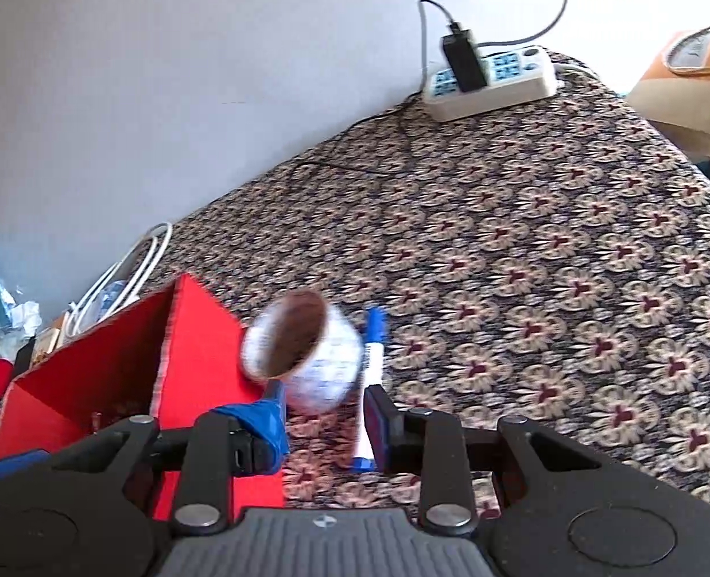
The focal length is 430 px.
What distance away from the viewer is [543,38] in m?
0.510

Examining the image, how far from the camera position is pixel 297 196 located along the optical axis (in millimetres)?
546

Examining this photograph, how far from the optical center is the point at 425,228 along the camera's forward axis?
393mm

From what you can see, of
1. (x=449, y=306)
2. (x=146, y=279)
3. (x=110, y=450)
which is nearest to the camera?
(x=110, y=450)

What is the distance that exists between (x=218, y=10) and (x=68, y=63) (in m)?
0.260

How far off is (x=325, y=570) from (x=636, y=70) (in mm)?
779

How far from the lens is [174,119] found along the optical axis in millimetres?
586

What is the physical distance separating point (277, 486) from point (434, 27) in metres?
0.577

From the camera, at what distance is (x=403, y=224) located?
16.21 inches

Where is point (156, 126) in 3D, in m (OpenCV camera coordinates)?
(-0.310, -0.257, 0.589)

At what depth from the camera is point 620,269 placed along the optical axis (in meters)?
0.269

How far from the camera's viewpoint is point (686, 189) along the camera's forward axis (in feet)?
0.891

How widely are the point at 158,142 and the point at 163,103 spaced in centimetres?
6.9

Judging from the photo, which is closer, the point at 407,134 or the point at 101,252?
the point at 407,134

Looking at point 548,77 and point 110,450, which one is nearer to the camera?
point 110,450

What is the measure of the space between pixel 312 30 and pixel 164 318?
0.436 metres

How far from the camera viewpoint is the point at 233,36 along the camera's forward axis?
1.660ft

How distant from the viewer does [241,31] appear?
0.502m

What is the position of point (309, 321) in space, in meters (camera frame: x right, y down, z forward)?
(-0.037, 0.027, 0.351)

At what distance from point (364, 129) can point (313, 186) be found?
0.118 metres

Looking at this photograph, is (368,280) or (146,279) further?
(146,279)

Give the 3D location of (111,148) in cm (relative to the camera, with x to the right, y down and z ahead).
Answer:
(-40.2, -23.4, 60.4)

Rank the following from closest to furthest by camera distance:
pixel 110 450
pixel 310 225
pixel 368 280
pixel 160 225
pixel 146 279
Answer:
pixel 110 450, pixel 368 280, pixel 310 225, pixel 146 279, pixel 160 225
